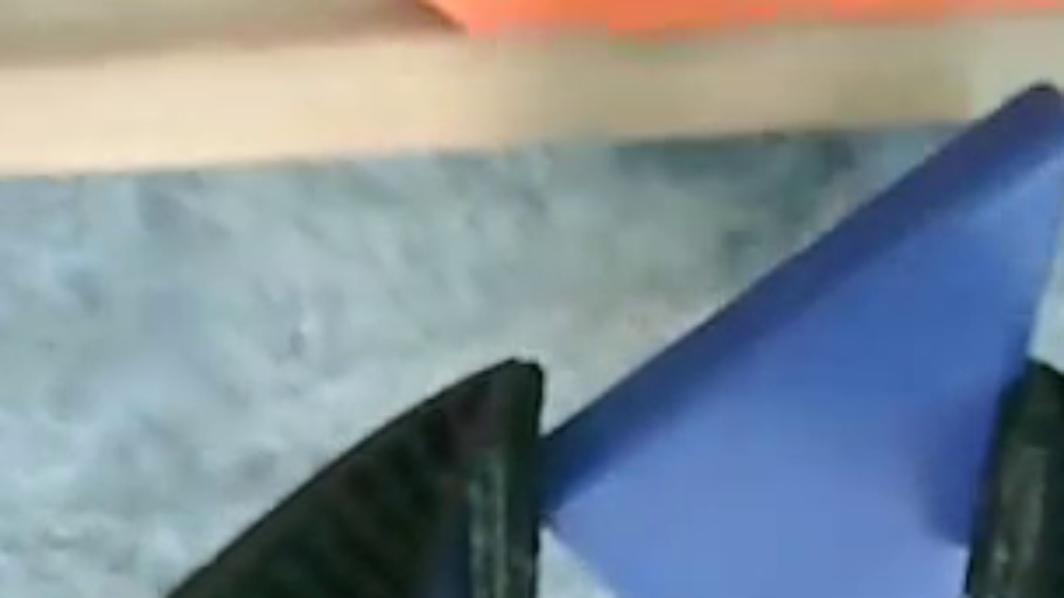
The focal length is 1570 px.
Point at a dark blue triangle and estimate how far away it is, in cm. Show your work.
Position in the image: (806, 470)
Opposite edges: (618, 388), (984, 483)
Size in the image = √((984 - 618)² + (483 - 388)²) = 378 px
Physical size ≈ 2.8 cm
Distance from the camera = focal length × physical size / size in the image = 1570 × 2.8 / 378 = 11.6 cm
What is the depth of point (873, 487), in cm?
11.7
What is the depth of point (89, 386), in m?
0.143
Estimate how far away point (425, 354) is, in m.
0.145
